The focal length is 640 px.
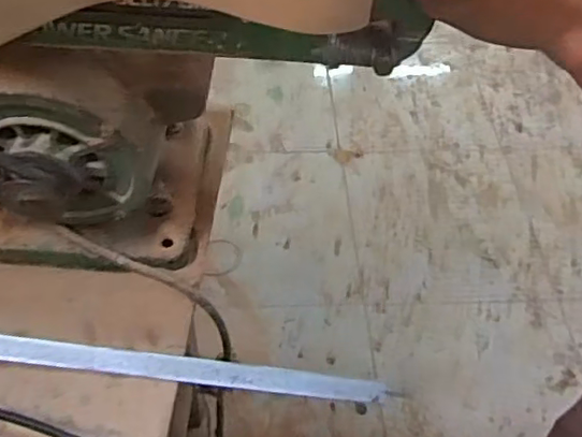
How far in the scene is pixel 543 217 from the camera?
56.84 inches

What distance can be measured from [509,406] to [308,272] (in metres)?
0.445

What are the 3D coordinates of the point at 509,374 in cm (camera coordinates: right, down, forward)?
(40.8, 28.6, 125.3)

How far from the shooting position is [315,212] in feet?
4.657

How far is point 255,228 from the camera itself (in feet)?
4.573

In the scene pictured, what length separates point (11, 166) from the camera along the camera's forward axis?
39.3 centimetres

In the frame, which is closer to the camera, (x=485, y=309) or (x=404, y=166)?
(x=485, y=309)

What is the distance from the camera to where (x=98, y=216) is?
18.52 inches

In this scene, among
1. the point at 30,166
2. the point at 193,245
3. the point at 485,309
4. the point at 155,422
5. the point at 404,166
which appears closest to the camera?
the point at 30,166

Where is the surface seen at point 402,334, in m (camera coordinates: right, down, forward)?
(0.214, 0.220, 1.283)

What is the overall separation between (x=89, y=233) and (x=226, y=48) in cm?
21.5

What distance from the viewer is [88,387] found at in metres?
0.463

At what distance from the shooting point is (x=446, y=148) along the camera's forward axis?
60.83 inches

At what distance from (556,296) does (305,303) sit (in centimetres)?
51.3

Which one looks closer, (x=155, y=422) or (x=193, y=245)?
(x=155, y=422)

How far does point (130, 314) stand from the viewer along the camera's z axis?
496mm

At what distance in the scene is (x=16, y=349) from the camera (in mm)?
459

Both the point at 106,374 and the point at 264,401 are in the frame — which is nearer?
the point at 106,374

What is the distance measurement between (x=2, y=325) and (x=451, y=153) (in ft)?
4.093

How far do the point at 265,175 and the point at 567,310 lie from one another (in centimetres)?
68.8

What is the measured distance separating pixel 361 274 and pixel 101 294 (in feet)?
2.931

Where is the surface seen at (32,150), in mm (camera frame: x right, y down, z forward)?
(-165, -44, 400)

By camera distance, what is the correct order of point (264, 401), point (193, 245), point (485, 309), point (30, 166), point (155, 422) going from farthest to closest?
1. point (485, 309)
2. point (264, 401)
3. point (193, 245)
4. point (155, 422)
5. point (30, 166)
